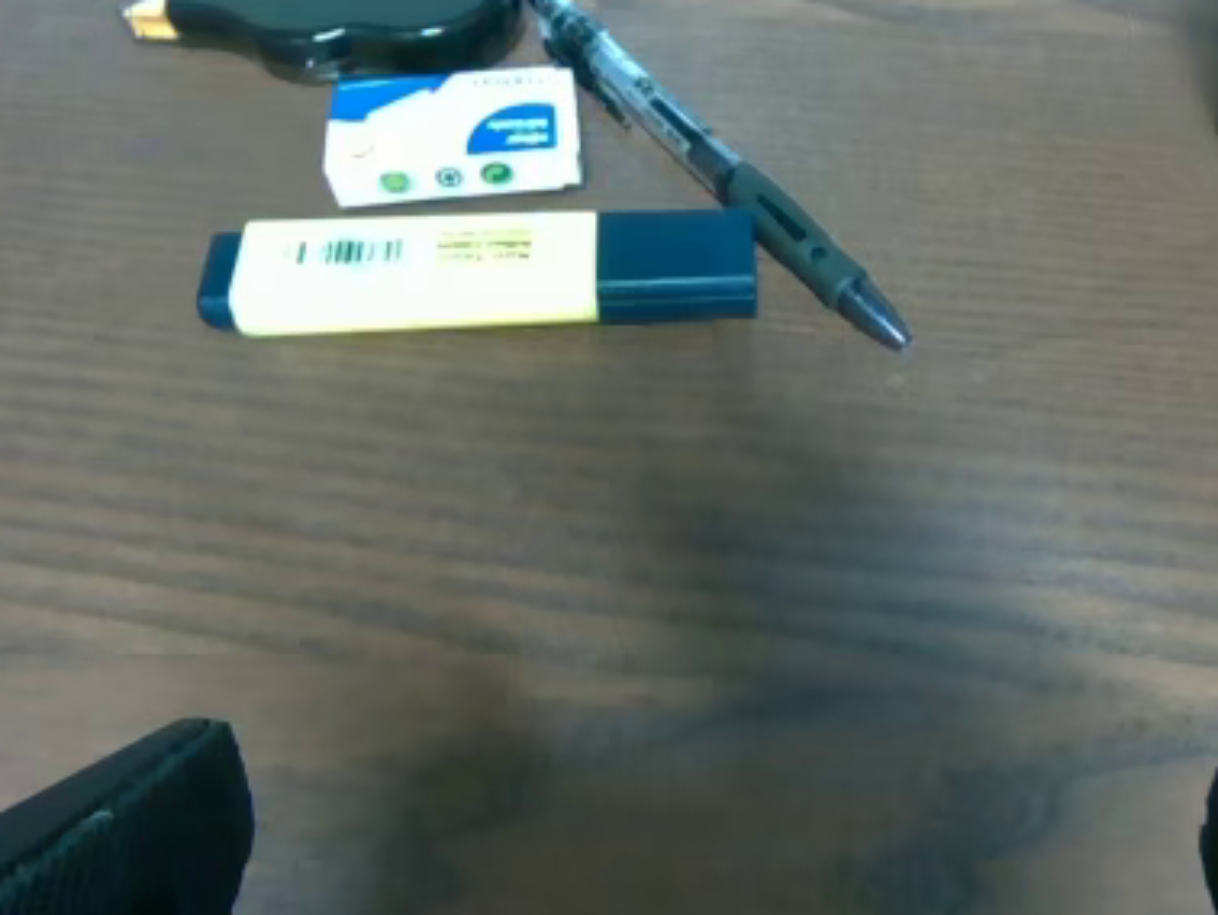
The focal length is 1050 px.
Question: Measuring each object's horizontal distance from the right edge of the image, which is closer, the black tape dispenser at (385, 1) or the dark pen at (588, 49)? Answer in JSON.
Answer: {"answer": "the dark pen"}

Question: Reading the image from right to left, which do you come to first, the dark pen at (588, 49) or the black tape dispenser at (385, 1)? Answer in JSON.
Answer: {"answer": "the dark pen"}

